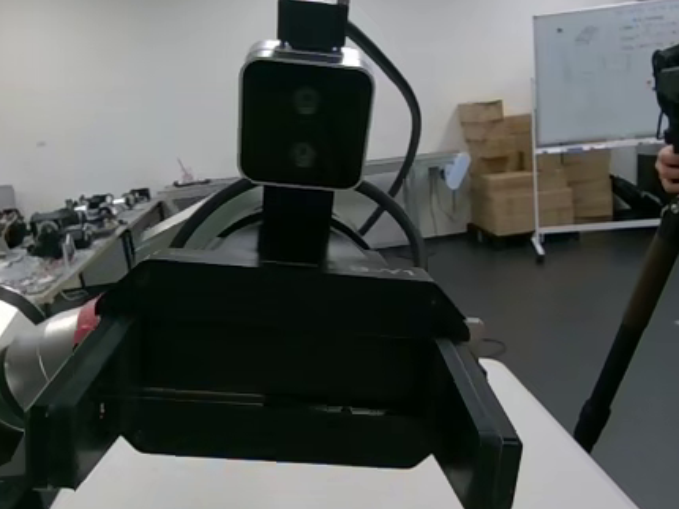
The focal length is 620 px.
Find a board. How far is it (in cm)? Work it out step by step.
Position in the image: (600, 75)
Edges: (620, 5), (631, 138)
Apparent size = sqrt((631 - 620)**2 + (138 - 5)**2) = 133 px
Actual size ~ 92.0 cm
Distance = focal length * actual size / apparent size = 620 * 92.0 / 133 = 428.9 cm
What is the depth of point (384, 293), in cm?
19.0
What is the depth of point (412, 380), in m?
0.200
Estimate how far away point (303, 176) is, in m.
0.202
